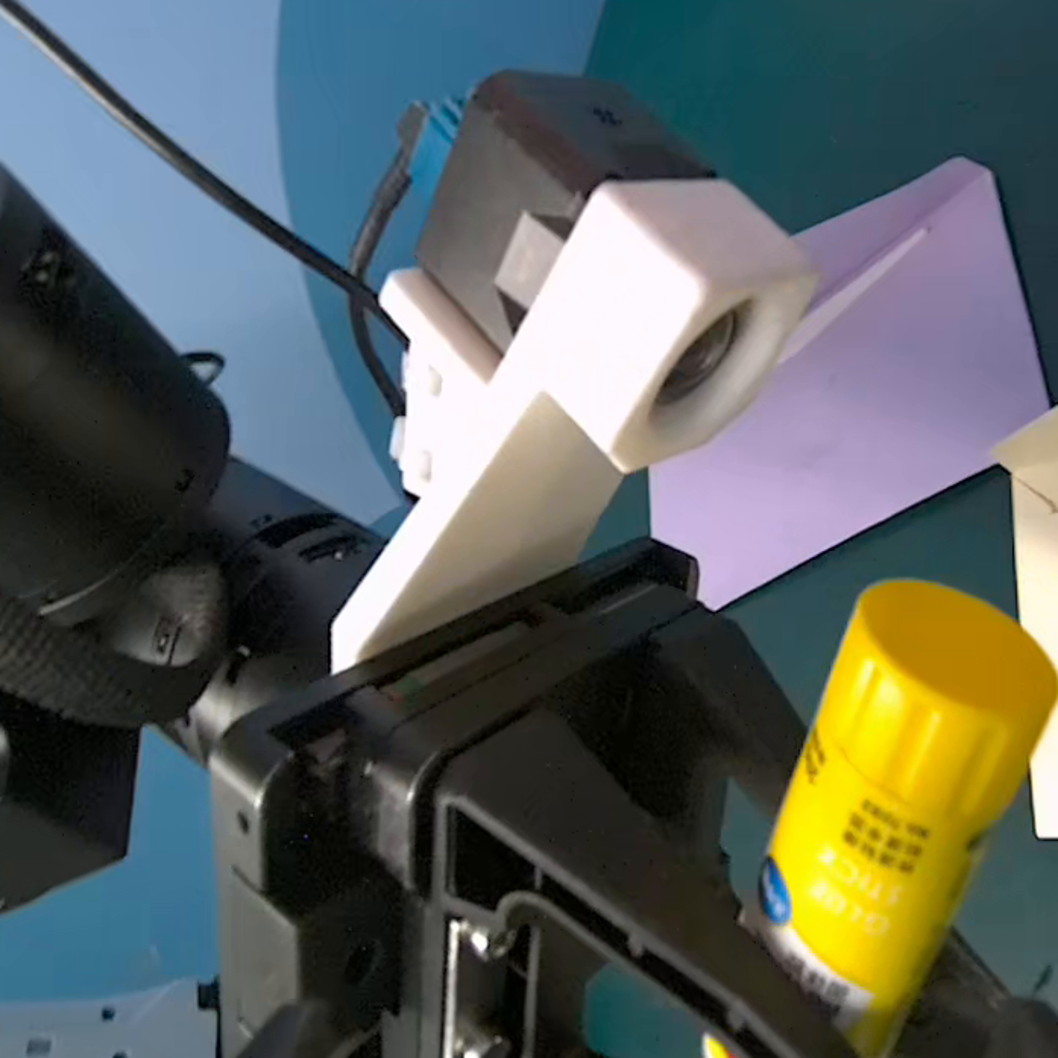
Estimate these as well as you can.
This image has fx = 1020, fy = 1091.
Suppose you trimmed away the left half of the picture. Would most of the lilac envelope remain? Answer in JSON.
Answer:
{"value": "yes"}
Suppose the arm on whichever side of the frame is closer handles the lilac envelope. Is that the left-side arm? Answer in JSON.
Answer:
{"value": "no"}
